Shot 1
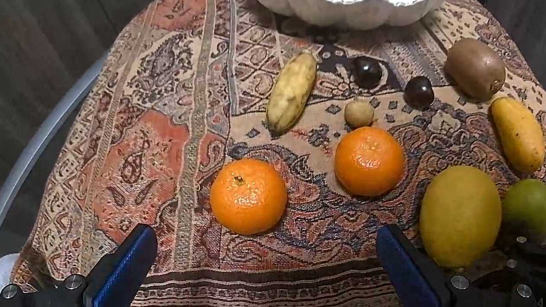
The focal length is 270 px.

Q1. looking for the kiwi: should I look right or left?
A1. Right

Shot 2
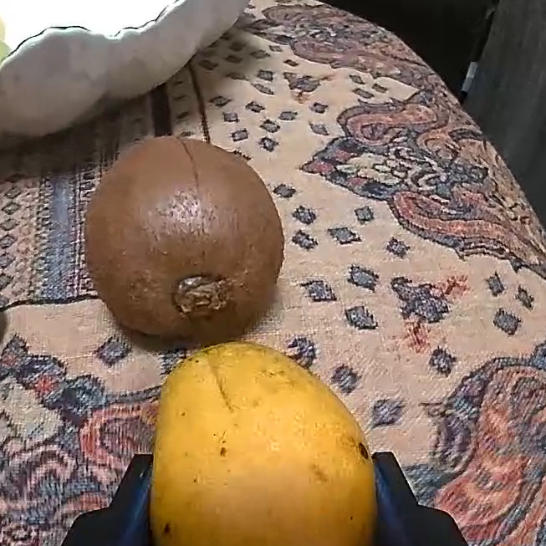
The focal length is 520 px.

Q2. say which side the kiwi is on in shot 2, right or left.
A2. Left

